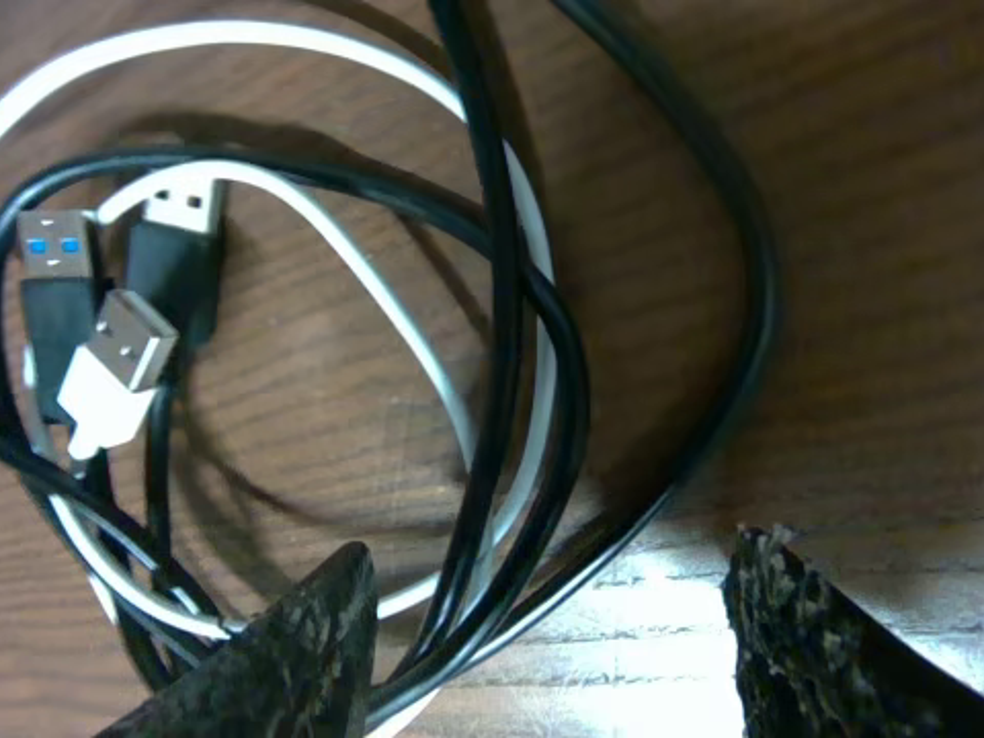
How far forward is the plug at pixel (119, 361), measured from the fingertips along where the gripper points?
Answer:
For the fingertips to be even with the plug at pixel (119, 361), the arm must advance 0.026 m.
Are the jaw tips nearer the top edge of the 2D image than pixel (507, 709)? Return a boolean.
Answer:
True.
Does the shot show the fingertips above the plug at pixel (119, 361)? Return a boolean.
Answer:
False.
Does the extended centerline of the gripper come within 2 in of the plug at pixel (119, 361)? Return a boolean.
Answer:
False
